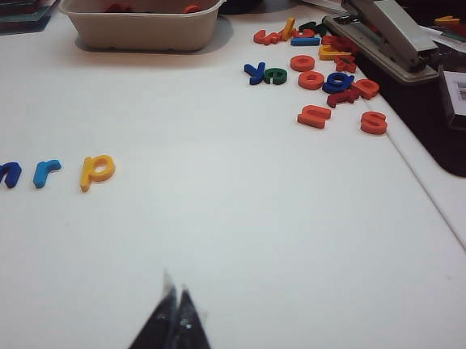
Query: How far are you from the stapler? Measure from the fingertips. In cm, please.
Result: 35.1
